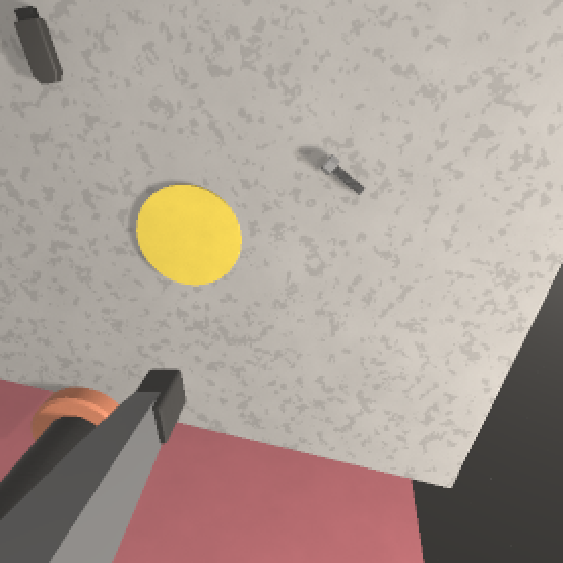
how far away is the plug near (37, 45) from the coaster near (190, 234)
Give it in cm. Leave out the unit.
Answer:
16.4
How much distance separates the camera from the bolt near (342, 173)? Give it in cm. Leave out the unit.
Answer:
36.5
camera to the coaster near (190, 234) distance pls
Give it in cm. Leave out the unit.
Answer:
40.6
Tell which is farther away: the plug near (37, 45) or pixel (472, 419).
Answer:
pixel (472, 419)
